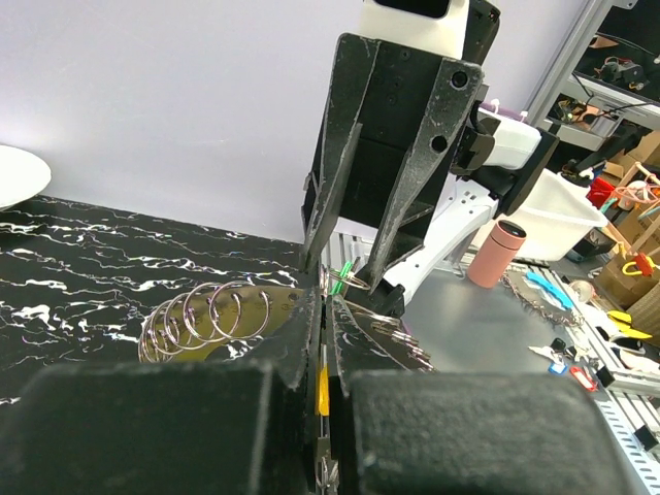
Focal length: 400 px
[request] Work out how far point (296, 185) is from the camera's viewpoint. In centimetres, please. Format: JSON
[reply] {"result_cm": 77.8}
[request] Work out how far point (582, 172) is from the camera's viewpoint. In centimetres, please. Format: JSON
[reply] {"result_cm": 129.9}
[request] Work out how far point (125, 126) is from the camera's viewpoint. In centimetres, please. Format: JSON
[reply] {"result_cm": 70.2}
[request] Work out how far point (320, 242) is from the camera's viewpoint. In centimetres, please. Format: JSON
[reply] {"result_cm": 19.1}
[request] Work out how far point (589, 300) is from the camera's viewpoint. In centimetres, please. Format: JSON
[reply] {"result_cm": 244.3}
[request] Work out how far point (608, 210) is from the camera's viewpoint. In centimetres, please. Format: JSON
[reply] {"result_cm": 353.6}
[request] Estimate the distance from the camera to point (458, 254). In centimetres, please. Format: JSON
[reply] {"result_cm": 87.4}
[request] Kindly provide the distance between point (458, 254) and point (296, 185). In centimetres, please. Format: JSON
[reply] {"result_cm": 38.1}
